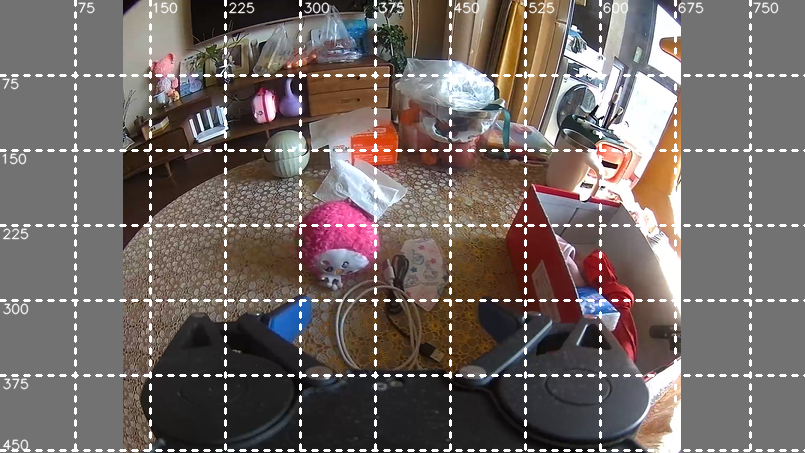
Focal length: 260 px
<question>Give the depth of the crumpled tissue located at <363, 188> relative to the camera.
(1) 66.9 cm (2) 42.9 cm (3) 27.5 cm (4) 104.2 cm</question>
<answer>(2) 42.9 cm</answer>
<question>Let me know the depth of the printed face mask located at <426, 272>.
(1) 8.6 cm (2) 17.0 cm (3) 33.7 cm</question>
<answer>(3) 33.7 cm</answer>
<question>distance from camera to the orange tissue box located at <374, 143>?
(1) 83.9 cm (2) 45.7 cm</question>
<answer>(2) 45.7 cm</answer>
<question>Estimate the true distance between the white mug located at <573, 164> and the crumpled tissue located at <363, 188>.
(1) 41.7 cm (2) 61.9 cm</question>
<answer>(1) 41.7 cm</answer>
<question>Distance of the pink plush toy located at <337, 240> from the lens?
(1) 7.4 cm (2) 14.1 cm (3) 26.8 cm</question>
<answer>(3) 26.8 cm</answer>
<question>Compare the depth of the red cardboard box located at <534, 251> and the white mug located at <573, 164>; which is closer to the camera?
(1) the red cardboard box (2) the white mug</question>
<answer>(1) the red cardboard box</answer>
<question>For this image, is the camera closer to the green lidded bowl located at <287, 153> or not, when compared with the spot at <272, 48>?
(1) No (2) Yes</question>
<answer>(2) Yes</answer>
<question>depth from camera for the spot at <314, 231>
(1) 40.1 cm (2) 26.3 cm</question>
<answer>(2) 26.3 cm</answer>
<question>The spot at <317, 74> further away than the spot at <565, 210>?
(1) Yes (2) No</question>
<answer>(1) Yes</answer>
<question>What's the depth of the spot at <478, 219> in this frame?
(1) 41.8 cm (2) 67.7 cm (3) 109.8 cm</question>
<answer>(1) 41.8 cm</answer>
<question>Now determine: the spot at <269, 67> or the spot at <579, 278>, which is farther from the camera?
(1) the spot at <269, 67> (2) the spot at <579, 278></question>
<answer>(1) the spot at <269, 67></answer>
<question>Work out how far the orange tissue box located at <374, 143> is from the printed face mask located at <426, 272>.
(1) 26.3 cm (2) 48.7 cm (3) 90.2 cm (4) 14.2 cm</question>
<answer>(1) 26.3 cm</answer>
